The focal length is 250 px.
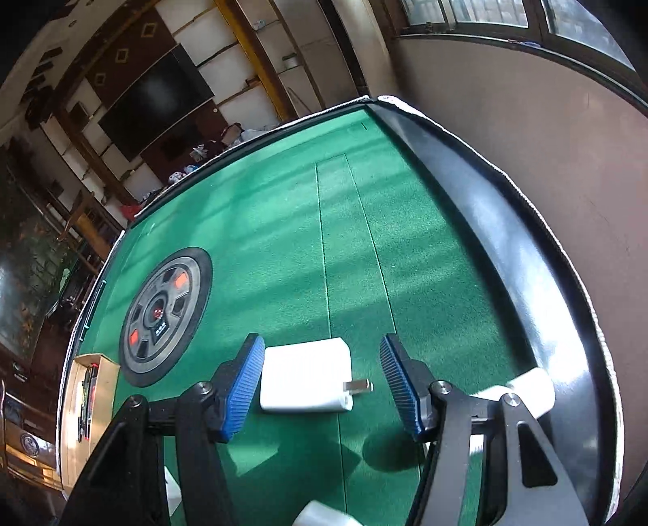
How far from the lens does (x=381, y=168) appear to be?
0.295 meters

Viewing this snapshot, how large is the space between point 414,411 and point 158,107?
2.699 metres

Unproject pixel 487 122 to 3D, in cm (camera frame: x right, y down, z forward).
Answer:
(77.9, -70.8, 82.4)

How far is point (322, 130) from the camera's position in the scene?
0.448 meters

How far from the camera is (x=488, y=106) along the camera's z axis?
75.4 centimetres

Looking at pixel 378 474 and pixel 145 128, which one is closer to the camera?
pixel 378 474

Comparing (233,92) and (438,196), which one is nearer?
(438,196)

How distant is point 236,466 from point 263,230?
26.3cm

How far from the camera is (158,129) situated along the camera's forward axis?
175.1 cm

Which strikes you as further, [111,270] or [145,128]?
[145,128]

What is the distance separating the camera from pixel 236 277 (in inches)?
10.68

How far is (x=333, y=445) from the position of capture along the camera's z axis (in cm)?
13.6

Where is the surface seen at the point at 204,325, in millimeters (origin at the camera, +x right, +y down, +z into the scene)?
(-130, 58, 246)

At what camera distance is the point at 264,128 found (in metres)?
2.020

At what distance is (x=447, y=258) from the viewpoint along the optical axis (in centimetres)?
18.7

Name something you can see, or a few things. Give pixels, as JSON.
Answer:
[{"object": "white bottle", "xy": [531, 391]}]

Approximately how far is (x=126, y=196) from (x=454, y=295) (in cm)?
341.5

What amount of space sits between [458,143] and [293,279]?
260mm
